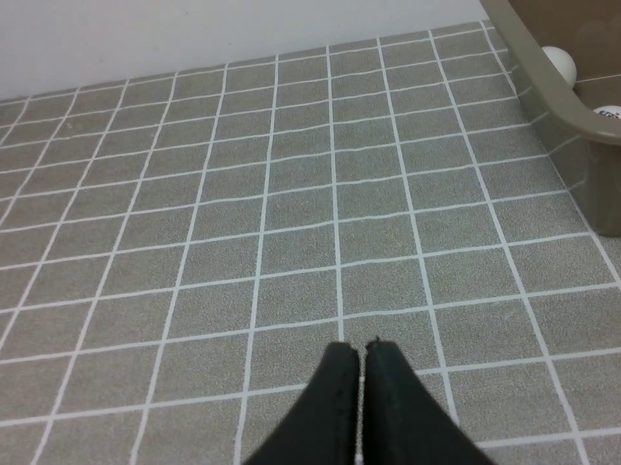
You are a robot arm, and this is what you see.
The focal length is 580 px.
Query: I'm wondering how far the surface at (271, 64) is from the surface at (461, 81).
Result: 18.4 cm
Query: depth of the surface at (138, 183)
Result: 44.1 cm
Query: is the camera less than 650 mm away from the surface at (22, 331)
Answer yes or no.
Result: Yes
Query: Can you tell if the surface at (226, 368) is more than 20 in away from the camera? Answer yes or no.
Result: No
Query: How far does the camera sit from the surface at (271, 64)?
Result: 55.7 cm
